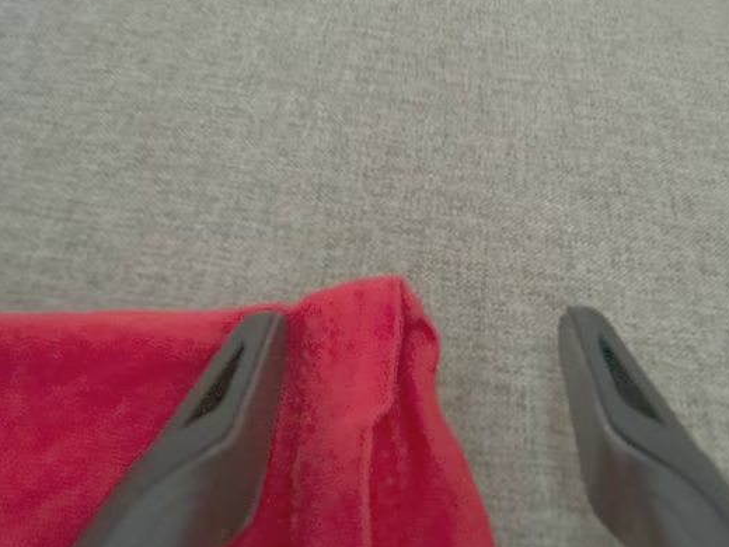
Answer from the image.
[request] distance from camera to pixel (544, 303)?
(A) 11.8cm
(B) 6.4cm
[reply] A
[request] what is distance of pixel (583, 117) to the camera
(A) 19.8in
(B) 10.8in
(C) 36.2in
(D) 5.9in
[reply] D
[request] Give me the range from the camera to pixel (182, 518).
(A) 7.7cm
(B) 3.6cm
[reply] A
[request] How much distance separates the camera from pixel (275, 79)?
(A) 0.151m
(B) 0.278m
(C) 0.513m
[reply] A
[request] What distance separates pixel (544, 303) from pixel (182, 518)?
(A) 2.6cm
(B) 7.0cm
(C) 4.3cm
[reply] B
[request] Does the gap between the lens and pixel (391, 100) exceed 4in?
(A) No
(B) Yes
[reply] B
